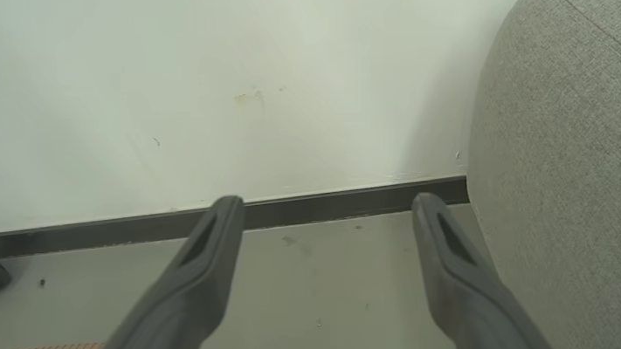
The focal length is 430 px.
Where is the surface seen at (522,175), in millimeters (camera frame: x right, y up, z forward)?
(148, -1, 289)

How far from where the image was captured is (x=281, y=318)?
19.79 inches

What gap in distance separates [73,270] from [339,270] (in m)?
0.389

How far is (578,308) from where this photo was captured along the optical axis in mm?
221

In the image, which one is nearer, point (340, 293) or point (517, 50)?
point (517, 50)

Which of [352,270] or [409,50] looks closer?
[409,50]

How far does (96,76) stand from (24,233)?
0.319 m

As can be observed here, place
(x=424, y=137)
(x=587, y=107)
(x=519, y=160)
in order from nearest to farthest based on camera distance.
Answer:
(x=587, y=107), (x=519, y=160), (x=424, y=137)

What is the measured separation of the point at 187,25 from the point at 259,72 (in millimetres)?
82

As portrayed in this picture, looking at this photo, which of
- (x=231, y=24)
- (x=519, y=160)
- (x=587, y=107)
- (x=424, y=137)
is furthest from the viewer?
(x=424, y=137)

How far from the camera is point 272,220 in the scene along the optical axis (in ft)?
1.974

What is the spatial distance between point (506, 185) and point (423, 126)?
189 mm

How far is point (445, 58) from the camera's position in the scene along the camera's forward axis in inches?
17.37

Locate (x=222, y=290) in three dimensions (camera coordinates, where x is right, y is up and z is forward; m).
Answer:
(-0.019, -0.025, 0.093)

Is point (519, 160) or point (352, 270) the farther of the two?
point (352, 270)

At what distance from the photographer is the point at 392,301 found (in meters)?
0.484

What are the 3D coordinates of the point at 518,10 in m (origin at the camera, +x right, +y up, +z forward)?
(0.162, 0.128, 0.329)

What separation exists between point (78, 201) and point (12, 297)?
17.3 cm

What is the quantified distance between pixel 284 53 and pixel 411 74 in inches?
5.32

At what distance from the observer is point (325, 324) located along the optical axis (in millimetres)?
484

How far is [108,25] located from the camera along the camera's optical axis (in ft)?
1.473

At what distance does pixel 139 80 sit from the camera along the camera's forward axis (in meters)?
0.486

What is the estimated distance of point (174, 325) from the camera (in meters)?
0.076
